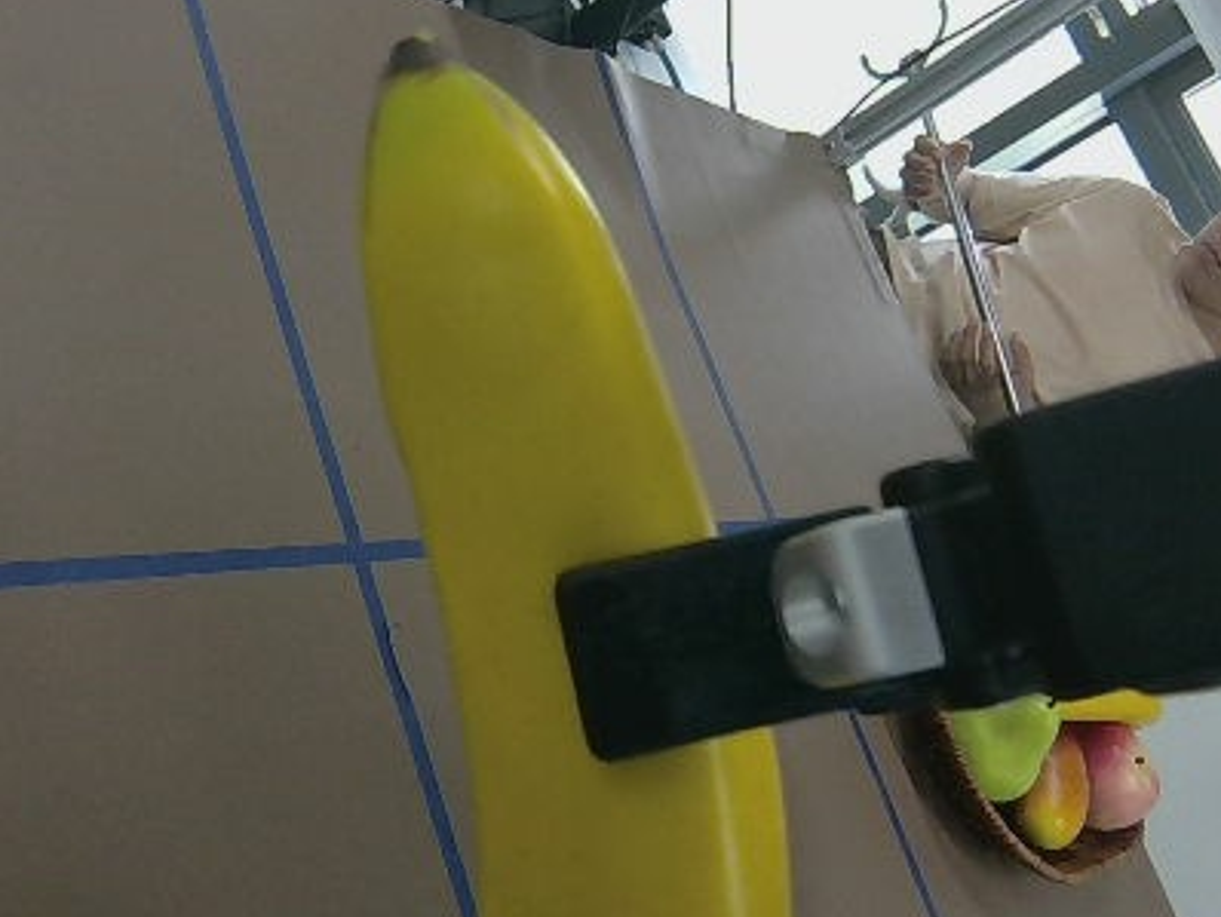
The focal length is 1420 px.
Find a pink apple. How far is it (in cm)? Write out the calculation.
Location: (1124, 777)
Edges: (1108, 721), (1128, 826)
Span in pixels = sqrt((1128 - 1108)^2 + (826 - 721)^2) = 107 px
Physical span ≈ 7.9 cm
Depth = focal length * physical span / span in pixels = 1420 * 7.9 / 107 = 104.8 cm
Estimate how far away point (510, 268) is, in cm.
21.1
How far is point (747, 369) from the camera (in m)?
1.073
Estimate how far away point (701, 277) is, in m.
1.086
